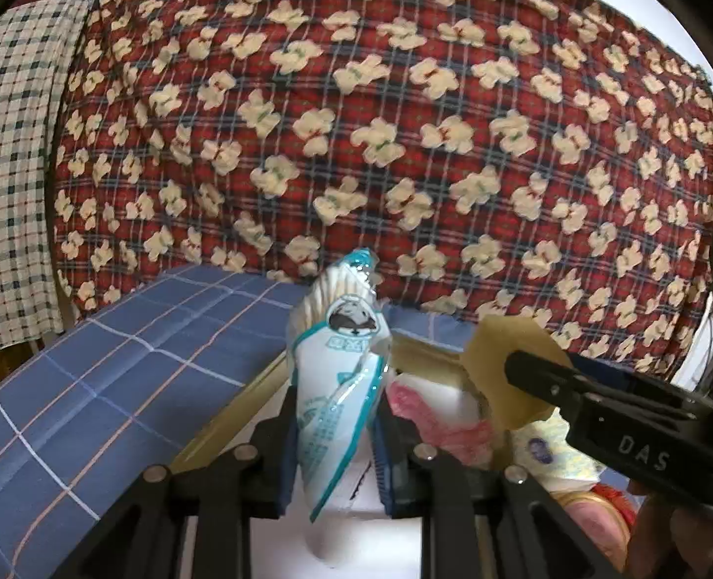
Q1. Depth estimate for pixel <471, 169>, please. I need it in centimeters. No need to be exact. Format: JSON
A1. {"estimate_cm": 40}

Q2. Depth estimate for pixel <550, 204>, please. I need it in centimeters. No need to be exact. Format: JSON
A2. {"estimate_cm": 40}

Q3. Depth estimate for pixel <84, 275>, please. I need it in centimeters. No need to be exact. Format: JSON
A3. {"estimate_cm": 53}

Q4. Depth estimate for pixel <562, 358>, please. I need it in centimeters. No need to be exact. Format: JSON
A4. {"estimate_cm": 15}

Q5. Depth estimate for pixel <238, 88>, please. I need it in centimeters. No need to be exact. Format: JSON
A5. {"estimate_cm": 38}

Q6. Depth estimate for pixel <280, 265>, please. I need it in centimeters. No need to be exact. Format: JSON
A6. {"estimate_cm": 51}

